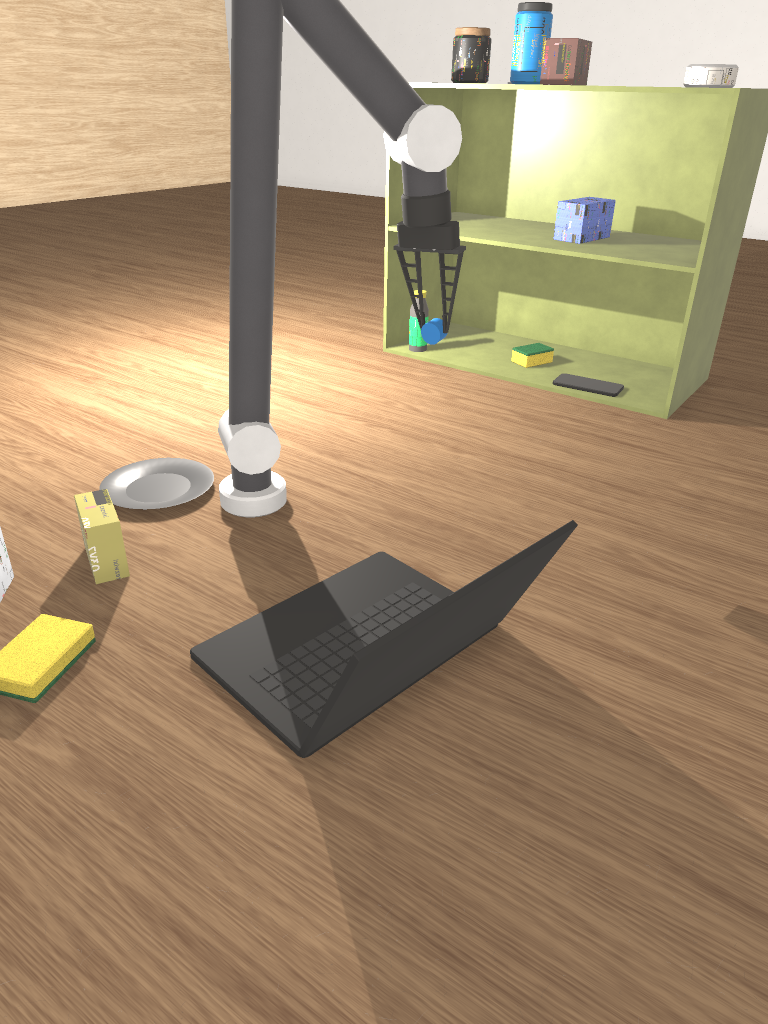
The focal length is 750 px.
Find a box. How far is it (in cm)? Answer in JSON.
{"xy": [102, 536], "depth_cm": 97.2}
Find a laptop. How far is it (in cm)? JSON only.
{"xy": [344, 618], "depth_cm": 92.6}
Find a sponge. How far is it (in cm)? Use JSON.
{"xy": [42, 656], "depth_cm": 83.5}
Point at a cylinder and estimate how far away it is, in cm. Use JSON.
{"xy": [433, 331], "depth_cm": 115.5}
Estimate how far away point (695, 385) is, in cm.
166.0
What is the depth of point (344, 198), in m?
4.363
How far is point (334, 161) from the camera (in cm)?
453.7
